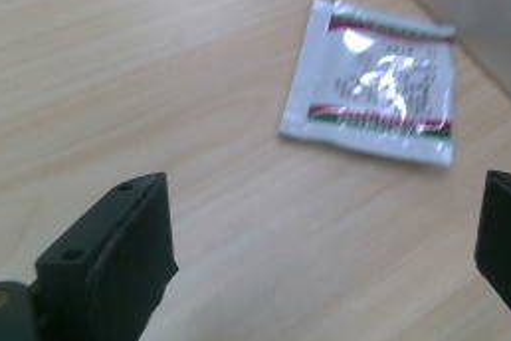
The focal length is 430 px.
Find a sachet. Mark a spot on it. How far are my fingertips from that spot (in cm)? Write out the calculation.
Where the fingertips would meet: at (320, 199), depth ≈ 11.4 cm
Sachet: at (373, 80), depth ≈ 18.7 cm
Forward = object depth − fingertip depth = 18.7 − 11.4 = 7.3 cm
Right of the fingertips ≈ 2.9 cm
Down from the fingertips ≈ -4.7 cm
Distance = √(forward² + right² + down²) = √(7.3² + 2.9² + (-4.7)²) = 9.2 cm
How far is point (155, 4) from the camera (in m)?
0.206
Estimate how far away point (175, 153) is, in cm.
17.1
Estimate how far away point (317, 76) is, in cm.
19.0
